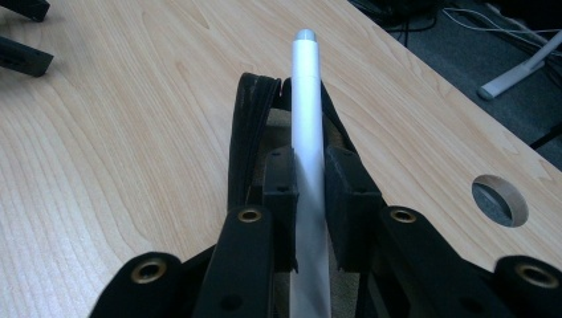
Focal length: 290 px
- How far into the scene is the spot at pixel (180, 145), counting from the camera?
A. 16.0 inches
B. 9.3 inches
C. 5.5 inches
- B. 9.3 inches
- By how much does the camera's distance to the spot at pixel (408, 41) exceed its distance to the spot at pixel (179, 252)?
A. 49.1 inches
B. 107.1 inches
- A. 49.1 inches
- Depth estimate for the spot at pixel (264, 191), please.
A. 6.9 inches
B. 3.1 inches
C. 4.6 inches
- B. 3.1 inches
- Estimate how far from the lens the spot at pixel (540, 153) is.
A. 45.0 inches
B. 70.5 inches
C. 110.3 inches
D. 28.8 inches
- A. 45.0 inches
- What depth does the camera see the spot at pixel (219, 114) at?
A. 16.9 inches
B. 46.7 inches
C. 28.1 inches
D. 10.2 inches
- D. 10.2 inches
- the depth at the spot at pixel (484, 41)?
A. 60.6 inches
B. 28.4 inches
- A. 60.6 inches
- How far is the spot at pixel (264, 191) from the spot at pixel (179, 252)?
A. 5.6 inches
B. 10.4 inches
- A. 5.6 inches
